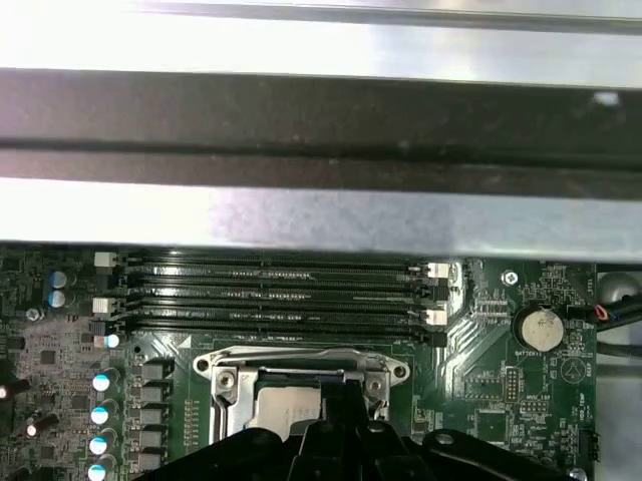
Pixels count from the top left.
distance from camera to pixel (316,416), in cm? Round it.
=> Its depth is about 18cm.
distance from camera to pixel (537,437), in cm? Round it.
=> Its depth is about 19cm.
distance from camera to pixel (201,53), in cm? Round it.
=> Its depth is about 21cm.
distance from camera to pixel (256,406), in cm? Round it.
=> Its depth is about 18cm.
distance from camera to pixel (148,62), in cm? Round it.
=> Its depth is about 21cm.
